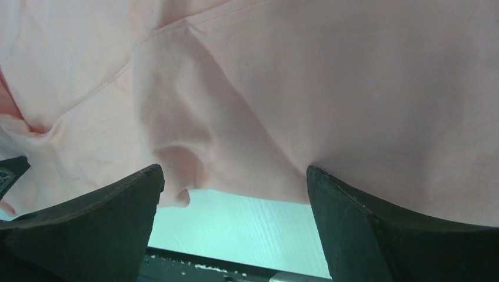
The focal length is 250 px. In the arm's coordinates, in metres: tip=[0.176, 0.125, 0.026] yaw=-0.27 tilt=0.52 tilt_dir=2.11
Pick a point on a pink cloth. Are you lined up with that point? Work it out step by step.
Pink cloth: pixel (233, 90)
Where the gripper would land: (244, 160)
Offset right in the picture ≈ -0.007 m
Offset up in the picture ≈ 0.043 m
Picture right, in the arm's axes = (cos(yaw), sin(yaw)) = (cos(-0.27), sin(-0.27)) = (0.964, -0.267)
Picture up, in the arm's axes = (-sin(yaw), cos(yaw)) = (0.267, 0.964)
Move = offset right × picture right + offset up × picture up = -0.007 × (0.964, -0.267) + 0.043 × (0.267, 0.964) = (0.005, 0.043) m
Goal = tip + move = (0.176, 0.125) + (0.005, 0.043) = (0.181, 0.168) m
Length of the move = √(0.005² + 0.043²) = 0.043 m
Lined up (within 0.02 m)? 0.043 ≥ 0.02, so no
